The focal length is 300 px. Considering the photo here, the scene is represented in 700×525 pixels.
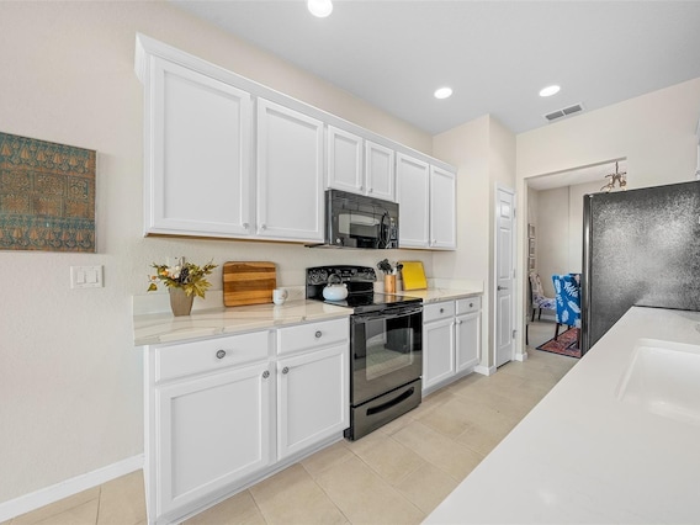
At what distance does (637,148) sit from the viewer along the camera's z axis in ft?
9.07

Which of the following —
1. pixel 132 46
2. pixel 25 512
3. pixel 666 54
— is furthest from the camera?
pixel 666 54

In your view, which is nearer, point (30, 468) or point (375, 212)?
point (30, 468)

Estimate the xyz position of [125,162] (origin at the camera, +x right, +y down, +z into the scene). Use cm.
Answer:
(-129, -58, 172)

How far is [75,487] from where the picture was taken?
5.16ft

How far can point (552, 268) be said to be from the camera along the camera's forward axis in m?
6.00

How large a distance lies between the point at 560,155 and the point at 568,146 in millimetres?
116

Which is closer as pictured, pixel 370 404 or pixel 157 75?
pixel 157 75

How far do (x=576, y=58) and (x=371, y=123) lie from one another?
1679mm

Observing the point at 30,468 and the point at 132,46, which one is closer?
the point at 30,468

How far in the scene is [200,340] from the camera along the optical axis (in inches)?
54.8

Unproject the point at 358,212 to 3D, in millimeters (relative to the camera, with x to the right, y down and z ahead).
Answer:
(65, -395, 2369)

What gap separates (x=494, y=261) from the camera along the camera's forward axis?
3178 mm

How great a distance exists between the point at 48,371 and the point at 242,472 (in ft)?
3.61

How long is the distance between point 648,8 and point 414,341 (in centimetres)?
261

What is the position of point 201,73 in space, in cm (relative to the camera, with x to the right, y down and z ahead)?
(-82, -105, 166)

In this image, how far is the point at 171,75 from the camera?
5.19 feet

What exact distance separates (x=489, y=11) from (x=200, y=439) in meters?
2.89

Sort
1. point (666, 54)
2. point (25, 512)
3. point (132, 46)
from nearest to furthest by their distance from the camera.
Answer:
point (25, 512) → point (132, 46) → point (666, 54)

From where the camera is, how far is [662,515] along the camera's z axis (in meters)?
0.36

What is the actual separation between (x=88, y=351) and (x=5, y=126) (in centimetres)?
116

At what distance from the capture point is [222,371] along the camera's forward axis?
145 centimetres

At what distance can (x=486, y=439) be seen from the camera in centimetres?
203
